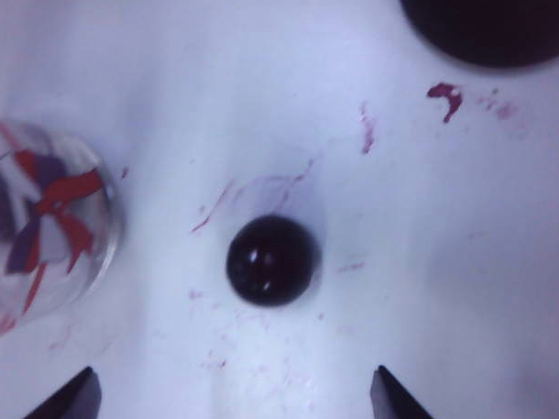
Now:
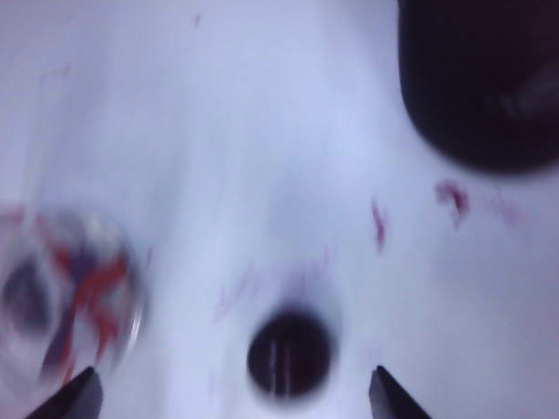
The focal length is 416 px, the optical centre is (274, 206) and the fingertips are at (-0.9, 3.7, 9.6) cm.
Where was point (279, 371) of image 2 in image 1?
[260, 276]
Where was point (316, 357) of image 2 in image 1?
[299, 261]
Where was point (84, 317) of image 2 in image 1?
[52, 228]
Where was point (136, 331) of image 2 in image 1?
[111, 253]
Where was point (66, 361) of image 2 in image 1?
[32, 272]
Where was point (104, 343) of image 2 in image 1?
[76, 258]
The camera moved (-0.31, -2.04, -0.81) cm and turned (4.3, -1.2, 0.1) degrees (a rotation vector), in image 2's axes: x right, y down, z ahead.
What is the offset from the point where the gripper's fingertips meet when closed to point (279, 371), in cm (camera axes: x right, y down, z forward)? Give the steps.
Same point in image 1: (260, 276)
Lens distortion: small
Without the rotation = (260, 276) rotated by (-4.3, 1.2, -0.1) degrees = (269, 309)
Parallax in y = 309 − 371 = -62 px
Pixels from centre = 309 − 206 = 103 px
Depth = (focal length × move down − pixels from centre × move ahead) / parallax = (416 × (-2.04) − 103 × (-0.81)) / (-62) = (-848.64 − (-83.43)) / (-62) = -765.21 / (-62) = 12.3 cm
Right of the camera = (x − centre x) × depth / focal length = (279 − 274) × 12.3 / 416 = 0.1 cm
Down from the camera = (y − centre y) × depth / focal length = (371 − 206) × 12.3 / 416 = 4.9 cm
From the fingertips = (right, down, depth) − fingertips = (0.1, 4.9, 12.3) − (-0.9, 3.7, 9.6) = (1.0, 1.2, 2.7) cm
If I closed now, would that point be between the fingertips? no
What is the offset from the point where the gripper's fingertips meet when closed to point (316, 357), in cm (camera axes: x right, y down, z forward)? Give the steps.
Same point in image 1: (299, 261)
Lens distortion: small
Without the rotation = (299, 261) rotated by (-4.3, 1.2, -0.1) degrees = (308, 293)
Parallax in y = 293 − 357 = -64 px
Pixels from centre = 293 − 206 = 87 px
Depth = (focal length × move down − pixels from centre × move ahead) / parallax = (416 × (-2.04) − 87 × (-0.81)) / (-64) = (-848.64 − (-70.47)) / (-64) = -778.17 / (-64) = 12.2 cm
Right of the camera = (x − centre x) × depth / focal length = (316 − 274) × 12.2 / 416 = 1.2 cm
Down from the camera = (y − centre y) × depth / focal length = (357 − 206) × 12.2 / 416 = 4.4 cm
From the fingertips = (right, down, depth) − fingertips = (1.2, 4.4, 12.2) − (-0.9, 3.7, 9.6) = (2.1, 0.7, 2.6) cm
If I closed now, would that point be between the fingertips? no
